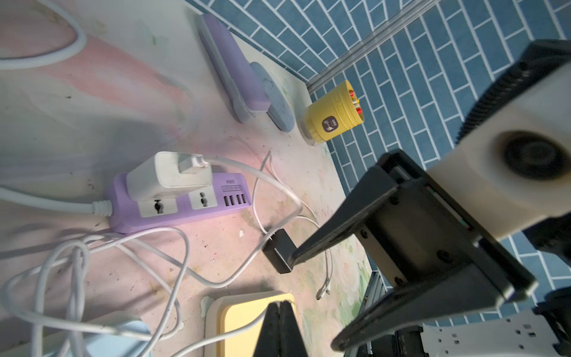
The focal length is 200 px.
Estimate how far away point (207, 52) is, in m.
0.353
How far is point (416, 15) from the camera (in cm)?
59.2
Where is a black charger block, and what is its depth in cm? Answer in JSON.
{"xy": [278, 249], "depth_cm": 30.6}
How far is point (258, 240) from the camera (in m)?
0.316
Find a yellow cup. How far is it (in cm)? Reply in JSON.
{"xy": [332, 115], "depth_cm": 51.6}
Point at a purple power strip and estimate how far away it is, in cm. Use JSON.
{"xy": [230, 186], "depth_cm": 26.3}
